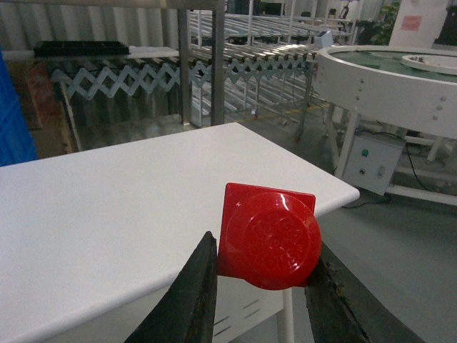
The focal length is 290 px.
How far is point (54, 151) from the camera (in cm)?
112.9
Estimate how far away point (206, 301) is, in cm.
6.9
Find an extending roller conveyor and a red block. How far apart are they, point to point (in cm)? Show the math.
Extending roller conveyor: at (143, 71), depth: about 166.9 cm
Red block: at (268, 236), depth: about 8.0 cm
Offset in the image plane: about 82.6 cm
Depth offset = 166.9 - 8.0 = 158.9 cm
Total distance = sqrt(offset in the image plane^2 + depth offset^2) = sqrt(82.6^2 + 158.9^2) = 179.1 cm
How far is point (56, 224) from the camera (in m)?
0.492
